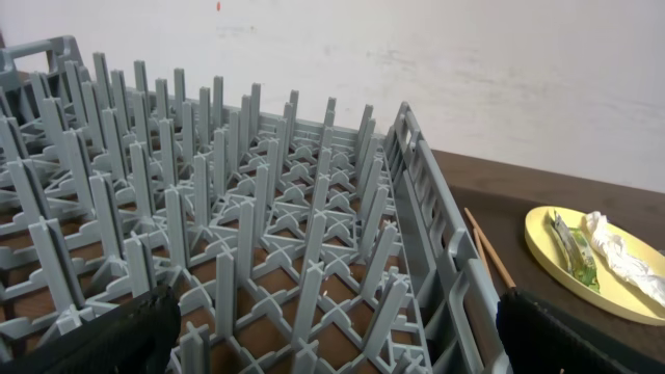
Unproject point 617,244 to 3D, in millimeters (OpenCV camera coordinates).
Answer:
(351, 71, 415)

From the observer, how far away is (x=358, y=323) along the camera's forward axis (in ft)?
0.89

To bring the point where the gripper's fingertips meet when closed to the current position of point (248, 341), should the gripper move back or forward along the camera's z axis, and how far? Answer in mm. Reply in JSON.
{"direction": "forward", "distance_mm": 147}

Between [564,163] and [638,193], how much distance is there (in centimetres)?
15.3

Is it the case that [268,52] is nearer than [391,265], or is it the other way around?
[391,265]

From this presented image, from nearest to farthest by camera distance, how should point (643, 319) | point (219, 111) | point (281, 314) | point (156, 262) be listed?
1. point (281, 314)
2. point (156, 262)
3. point (643, 319)
4. point (219, 111)

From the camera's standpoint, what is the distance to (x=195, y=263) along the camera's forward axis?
11.31 inches

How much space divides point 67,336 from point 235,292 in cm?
15.3

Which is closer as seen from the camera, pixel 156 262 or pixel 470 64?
pixel 156 262

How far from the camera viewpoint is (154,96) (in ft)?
1.55

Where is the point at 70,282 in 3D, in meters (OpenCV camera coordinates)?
(-0.169, 0.061, 0.213)

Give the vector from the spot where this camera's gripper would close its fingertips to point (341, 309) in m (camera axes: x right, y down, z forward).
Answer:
(0.006, 0.064, 0.176)

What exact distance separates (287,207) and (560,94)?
506 millimetres

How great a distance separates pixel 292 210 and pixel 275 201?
24mm

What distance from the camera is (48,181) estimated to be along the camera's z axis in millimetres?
337

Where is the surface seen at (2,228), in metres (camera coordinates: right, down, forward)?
(-0.278, 0.034, 0.279)

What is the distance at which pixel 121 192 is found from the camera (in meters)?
0.33

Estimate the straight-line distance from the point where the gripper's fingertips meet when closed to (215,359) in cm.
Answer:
17.4

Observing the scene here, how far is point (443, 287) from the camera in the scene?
0.26m

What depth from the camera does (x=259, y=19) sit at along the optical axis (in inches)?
20.22

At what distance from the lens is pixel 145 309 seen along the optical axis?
8.4 cm

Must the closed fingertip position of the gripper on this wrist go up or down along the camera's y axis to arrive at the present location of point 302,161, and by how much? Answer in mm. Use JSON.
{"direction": "up", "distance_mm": 69}

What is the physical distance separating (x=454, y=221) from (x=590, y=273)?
0.740ft

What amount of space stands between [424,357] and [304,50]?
0.46 meters

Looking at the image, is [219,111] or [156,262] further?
[219,111]

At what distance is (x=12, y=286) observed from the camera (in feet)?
0.78

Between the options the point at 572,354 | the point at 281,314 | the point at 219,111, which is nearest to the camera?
the point at 572,354
